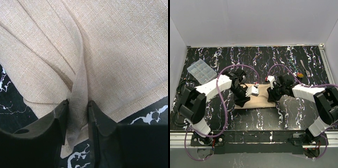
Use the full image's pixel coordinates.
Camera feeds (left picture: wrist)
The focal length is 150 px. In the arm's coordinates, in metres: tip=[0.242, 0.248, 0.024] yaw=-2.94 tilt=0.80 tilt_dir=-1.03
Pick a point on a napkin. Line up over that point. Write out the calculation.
Napkin: at (146, 45)
Going straight down, the gripper lands at: (76, 103)
Gap right in the image ≈ 0.061 m
Gap up in the image ≈ 0.054 m
Image right, in the arm's axes = (cos(yaw), sin(yaw)) = (cos(-2.94), sin(-2.94)) = (-0.980, -0.200)
Image up, in the arm's axes = (-sin(yaw), cos(yaw)) = (0.200, -0.980)
Move = gap right · image right + gap up · image up = 0.061 · (-0.980, -0.200) + 0.054 · (0.200, -0.980) = (-0.049, -0.065) m
Target = tip + move = (0.242, 0.248) + (-0.049, -0.065) = (0.193, 0.183) m
Distance to move = √((-0.049)² + (-0.065)²) = 0.081 m
Lined up already (within 0.02 m)? 0.081 ≥ 0.02, so no
